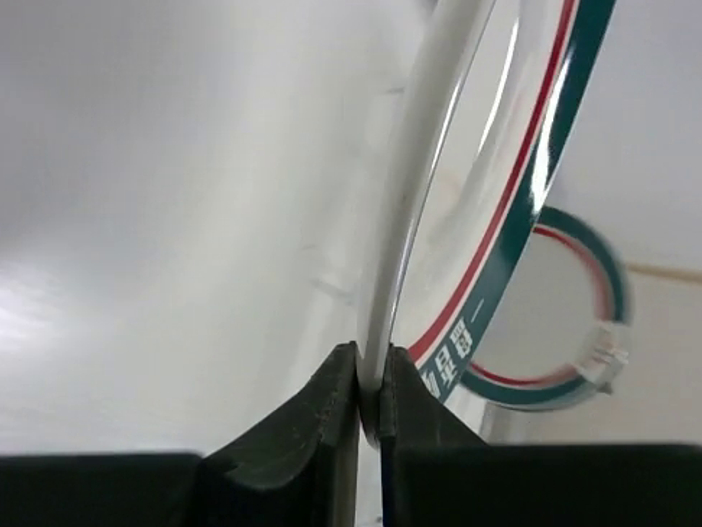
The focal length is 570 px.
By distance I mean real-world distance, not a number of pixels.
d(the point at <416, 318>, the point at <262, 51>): 19.5 centimeters
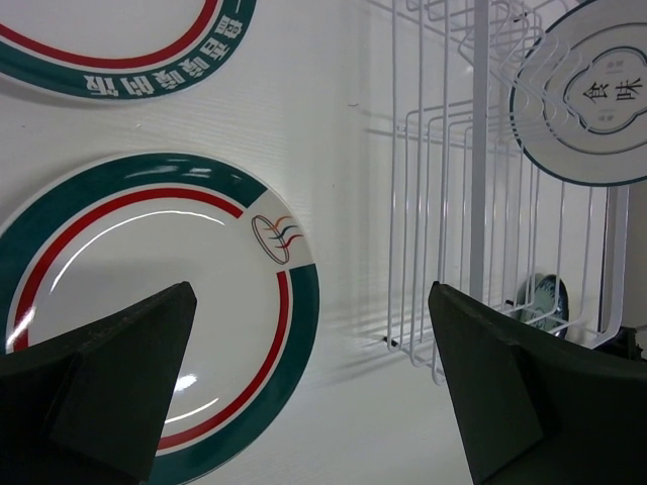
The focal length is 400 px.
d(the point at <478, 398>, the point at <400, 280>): 28.1 centimeters
